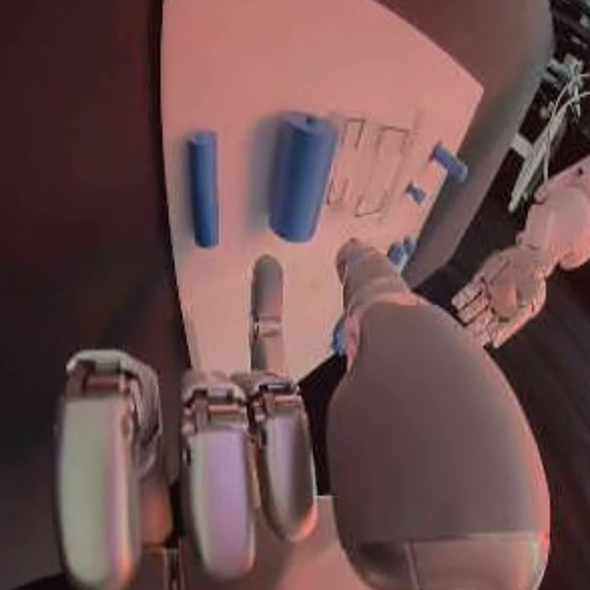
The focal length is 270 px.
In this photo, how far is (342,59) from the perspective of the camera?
153 millimetres

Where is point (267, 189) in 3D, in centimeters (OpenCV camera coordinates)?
(-1.8, -5.6, 17.7)

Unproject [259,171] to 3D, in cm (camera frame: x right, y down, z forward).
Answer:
(-2.2, -6.2, 16.4)

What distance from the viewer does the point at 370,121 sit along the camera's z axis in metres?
0.196

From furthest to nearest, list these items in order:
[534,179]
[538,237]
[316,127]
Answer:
[534,179], [538,237], [316,127]

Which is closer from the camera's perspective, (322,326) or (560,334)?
(322,326)

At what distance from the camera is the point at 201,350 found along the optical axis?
0.211 m

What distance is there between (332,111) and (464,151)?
1.035ft

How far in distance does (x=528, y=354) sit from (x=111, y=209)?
1604mm

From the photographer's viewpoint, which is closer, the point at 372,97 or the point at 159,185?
the point at 159,185

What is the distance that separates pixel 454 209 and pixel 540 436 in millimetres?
1031

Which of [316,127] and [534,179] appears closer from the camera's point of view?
[316,127]

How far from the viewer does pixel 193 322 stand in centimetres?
19.1

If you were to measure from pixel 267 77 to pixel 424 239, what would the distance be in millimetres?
418

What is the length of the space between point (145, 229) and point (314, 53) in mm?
124

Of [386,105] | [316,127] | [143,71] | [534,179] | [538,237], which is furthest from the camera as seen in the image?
[534,179]

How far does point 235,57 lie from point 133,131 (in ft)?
0.182

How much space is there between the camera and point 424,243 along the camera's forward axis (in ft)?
1.576

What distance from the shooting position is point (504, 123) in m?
0.412

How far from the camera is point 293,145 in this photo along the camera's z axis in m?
0.143

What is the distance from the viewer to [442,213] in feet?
1.487

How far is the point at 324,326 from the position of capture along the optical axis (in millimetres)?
360

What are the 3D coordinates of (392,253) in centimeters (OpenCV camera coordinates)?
(12.8, -4.6, 34.7)
